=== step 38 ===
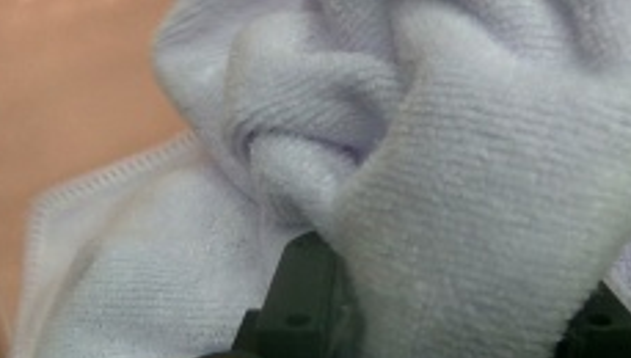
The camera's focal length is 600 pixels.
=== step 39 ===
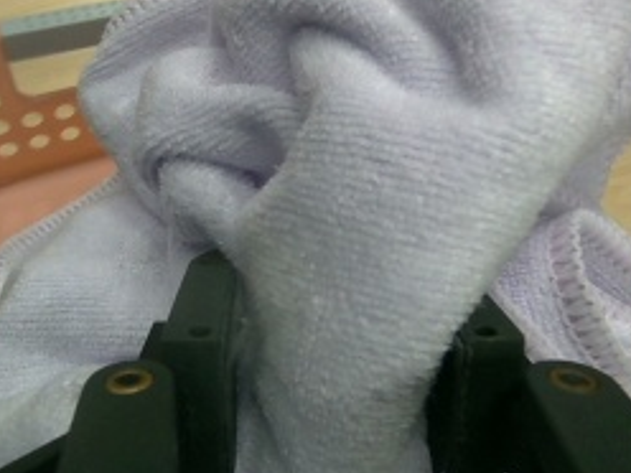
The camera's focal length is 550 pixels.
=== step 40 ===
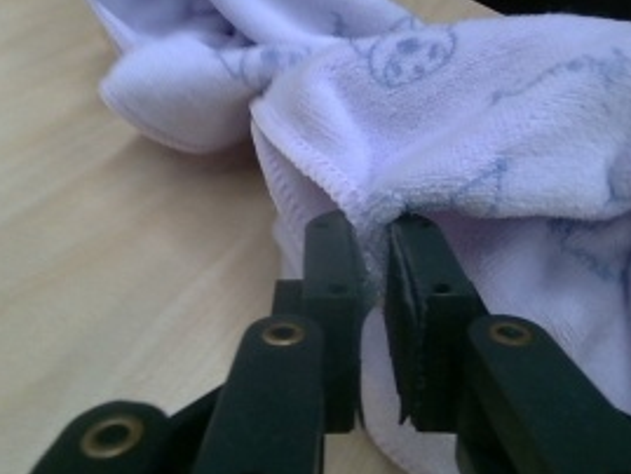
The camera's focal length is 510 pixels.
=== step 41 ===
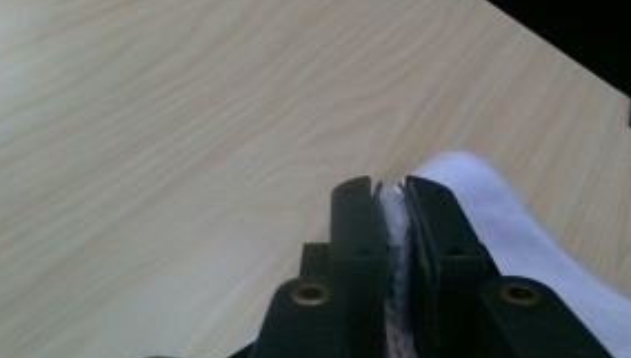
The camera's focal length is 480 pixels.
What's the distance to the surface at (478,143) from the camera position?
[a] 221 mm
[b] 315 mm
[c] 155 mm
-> b
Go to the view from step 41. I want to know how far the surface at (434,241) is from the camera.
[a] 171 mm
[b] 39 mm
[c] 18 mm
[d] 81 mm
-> d
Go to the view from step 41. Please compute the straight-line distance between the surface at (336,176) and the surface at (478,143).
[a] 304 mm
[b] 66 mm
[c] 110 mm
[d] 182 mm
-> c
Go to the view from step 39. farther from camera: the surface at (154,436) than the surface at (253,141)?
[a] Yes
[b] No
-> b
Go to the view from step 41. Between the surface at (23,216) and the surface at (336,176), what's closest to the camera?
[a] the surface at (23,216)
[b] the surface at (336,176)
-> a
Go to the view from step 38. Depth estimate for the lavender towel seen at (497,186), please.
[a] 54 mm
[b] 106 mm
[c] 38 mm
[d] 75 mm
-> d
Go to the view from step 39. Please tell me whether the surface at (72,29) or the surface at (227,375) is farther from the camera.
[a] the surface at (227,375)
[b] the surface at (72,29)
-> b
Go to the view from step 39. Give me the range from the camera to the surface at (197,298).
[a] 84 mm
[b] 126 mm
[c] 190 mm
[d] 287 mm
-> a
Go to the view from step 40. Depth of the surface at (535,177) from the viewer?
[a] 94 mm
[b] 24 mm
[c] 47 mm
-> a
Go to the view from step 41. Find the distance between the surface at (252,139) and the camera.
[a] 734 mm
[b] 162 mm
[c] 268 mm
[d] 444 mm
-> c
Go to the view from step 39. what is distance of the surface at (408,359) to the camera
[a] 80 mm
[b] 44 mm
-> a
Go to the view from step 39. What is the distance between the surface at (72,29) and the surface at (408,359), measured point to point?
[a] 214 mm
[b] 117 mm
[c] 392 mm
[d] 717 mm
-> a
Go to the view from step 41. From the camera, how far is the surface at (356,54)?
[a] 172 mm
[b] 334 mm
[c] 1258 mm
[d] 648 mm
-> b
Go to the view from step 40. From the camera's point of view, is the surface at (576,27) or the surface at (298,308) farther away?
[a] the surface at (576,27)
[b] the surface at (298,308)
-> a
